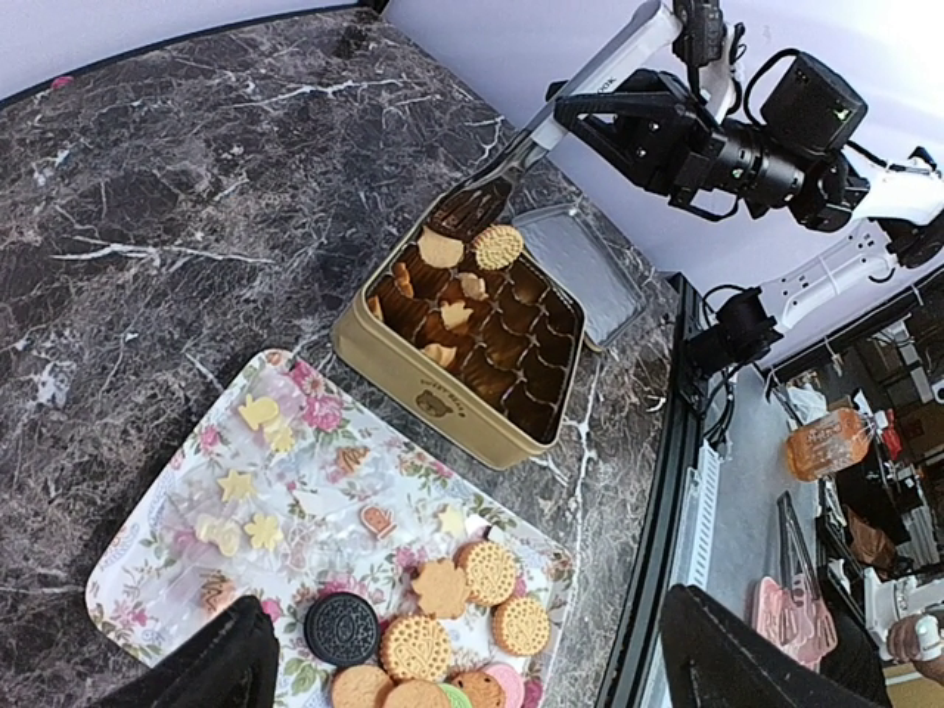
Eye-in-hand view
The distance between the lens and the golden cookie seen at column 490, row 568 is 33.8 cm.
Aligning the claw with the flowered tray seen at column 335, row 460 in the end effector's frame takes 8.5 cm left and 10.7 cm down.
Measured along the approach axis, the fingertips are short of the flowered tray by 20.3 cm.
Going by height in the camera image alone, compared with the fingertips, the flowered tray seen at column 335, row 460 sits higher.
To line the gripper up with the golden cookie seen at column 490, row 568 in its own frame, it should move 1.8 cm right and 18.8 cm down.
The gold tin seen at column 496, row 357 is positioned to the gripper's right.
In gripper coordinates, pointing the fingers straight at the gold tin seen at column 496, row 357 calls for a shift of 2.5 cm right and 7.8 cm down.
